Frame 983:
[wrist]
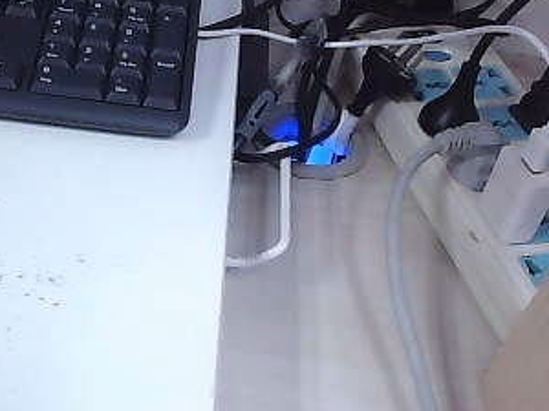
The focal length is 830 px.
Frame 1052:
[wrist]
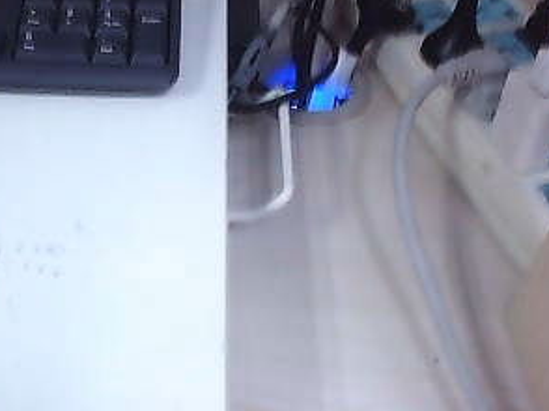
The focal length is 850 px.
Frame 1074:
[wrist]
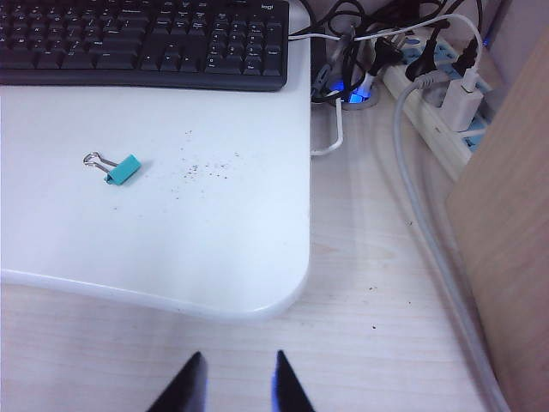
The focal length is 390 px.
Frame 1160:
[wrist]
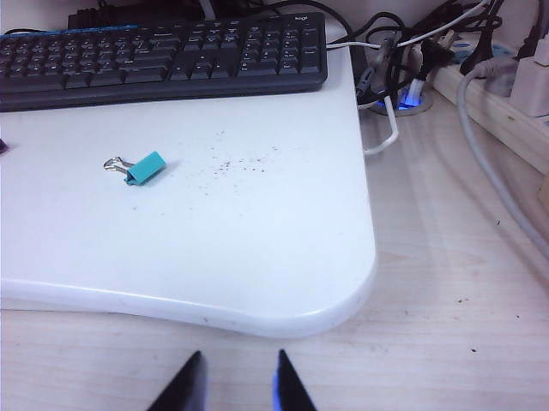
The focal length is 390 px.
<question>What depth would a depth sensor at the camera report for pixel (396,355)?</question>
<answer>22.3 cm</answer>
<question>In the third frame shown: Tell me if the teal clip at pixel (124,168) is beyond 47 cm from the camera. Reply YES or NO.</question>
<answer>NO</answer>
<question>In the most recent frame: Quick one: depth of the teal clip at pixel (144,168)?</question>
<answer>26.6 cm</answer>
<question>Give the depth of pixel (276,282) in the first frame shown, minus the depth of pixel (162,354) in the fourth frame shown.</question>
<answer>21.8 cm</answer>
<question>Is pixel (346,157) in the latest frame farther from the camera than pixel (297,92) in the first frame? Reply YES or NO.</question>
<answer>NO</answer>
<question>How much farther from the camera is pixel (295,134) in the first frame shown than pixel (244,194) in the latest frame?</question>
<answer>26.2 cm</answer>
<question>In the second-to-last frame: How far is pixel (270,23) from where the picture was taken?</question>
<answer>42.5 cm</answer>
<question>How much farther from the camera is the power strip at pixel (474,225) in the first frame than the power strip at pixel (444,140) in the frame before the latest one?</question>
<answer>6.2 cm</answer>
